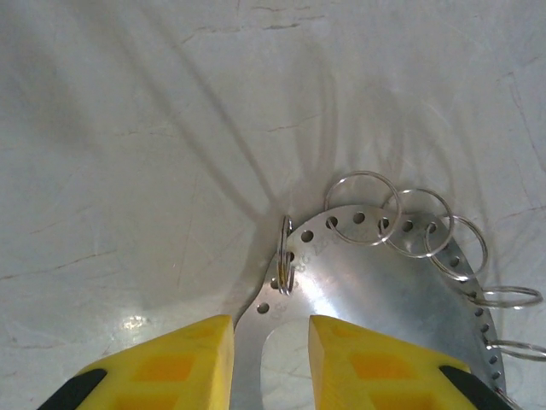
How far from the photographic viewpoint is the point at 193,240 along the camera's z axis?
10.1cm

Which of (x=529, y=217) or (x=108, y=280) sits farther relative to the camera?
(x=529, y=217)

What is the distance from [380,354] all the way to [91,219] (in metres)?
0.081

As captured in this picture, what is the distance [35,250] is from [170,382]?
5.8cm

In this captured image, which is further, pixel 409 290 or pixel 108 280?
pixel 409 290

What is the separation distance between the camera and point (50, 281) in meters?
0.094

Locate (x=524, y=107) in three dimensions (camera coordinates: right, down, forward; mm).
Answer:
(90, -35, 116)

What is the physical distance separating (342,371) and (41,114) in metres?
0.091

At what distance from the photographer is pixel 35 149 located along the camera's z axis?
0.084m

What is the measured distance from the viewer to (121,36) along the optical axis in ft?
0.271

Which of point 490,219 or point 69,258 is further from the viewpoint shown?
point 490,219

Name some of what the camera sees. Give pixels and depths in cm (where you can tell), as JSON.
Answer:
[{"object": "ring plate", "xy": [375, 290]}, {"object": "table", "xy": [128, 171], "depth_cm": 9.1}]

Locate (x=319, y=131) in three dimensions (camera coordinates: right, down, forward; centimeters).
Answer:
(1.5, -2.3, 10.1)

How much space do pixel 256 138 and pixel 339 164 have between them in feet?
0.091

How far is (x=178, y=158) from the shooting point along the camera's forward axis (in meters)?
0.093

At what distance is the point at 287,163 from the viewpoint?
0.332ft

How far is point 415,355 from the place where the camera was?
2.66 inches

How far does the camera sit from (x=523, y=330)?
14.6 centimetres
